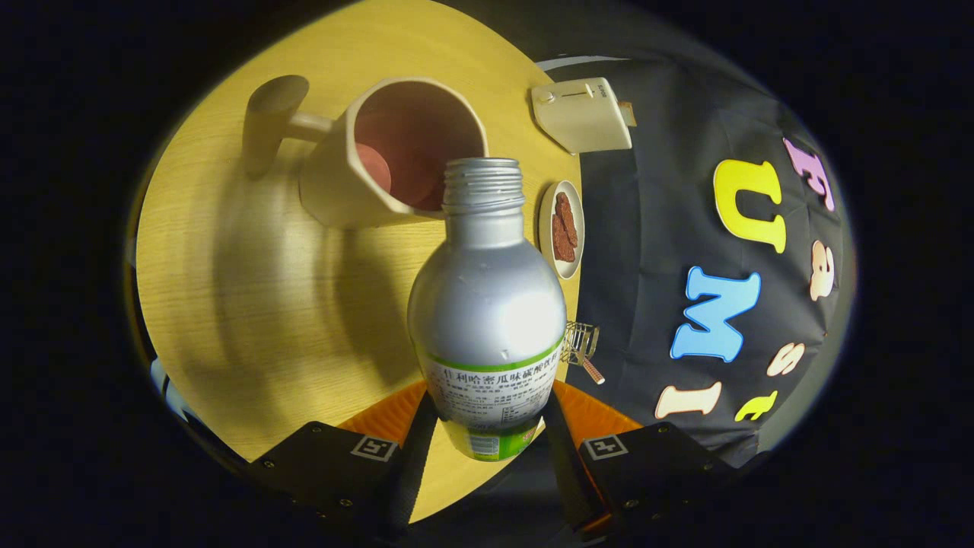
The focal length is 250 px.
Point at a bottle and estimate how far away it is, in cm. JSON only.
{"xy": [487, 304], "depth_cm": 7.5}
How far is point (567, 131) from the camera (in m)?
0.392
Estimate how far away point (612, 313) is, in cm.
71.2
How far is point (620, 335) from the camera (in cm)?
70.1
